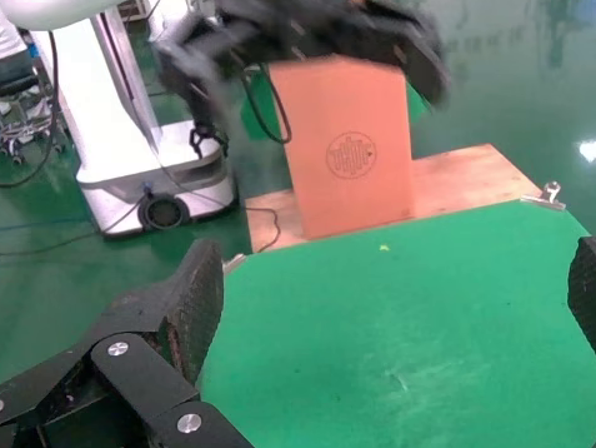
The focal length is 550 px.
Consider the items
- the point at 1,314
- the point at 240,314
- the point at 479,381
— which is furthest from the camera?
the point at 1,314

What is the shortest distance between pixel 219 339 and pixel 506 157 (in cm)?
155.1

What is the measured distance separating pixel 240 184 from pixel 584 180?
1.463 metres

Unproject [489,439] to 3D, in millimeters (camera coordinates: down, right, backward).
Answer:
(229, 203, -554)

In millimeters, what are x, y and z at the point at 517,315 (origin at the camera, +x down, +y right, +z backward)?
(123, 295, -698)

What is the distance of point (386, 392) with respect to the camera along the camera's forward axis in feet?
2.062

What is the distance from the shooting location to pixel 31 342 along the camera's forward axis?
1889mm

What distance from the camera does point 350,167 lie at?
1703 millimetres

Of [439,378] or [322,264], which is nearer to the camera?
[439,378]

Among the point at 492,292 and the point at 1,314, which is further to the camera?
the point at 1,314

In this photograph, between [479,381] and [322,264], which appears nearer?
[479,381]

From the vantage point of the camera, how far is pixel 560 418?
1.837 ft

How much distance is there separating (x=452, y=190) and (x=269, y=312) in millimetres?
1275

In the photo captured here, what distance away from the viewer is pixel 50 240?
2.379 meters

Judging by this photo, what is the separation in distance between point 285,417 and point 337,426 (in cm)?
6.3

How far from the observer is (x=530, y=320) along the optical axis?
27.11 inches

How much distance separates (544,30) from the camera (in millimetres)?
2780

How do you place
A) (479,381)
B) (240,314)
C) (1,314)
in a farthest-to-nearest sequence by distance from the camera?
(1,314), (240,314), (479,381)

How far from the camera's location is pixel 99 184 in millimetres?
2190

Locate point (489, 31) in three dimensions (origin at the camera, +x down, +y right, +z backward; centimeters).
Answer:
(-105.1, 104.8, -287.9)

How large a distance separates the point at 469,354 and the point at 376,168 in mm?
1109

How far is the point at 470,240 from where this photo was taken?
0.851 metres

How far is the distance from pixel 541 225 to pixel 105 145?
172.2 centimetres
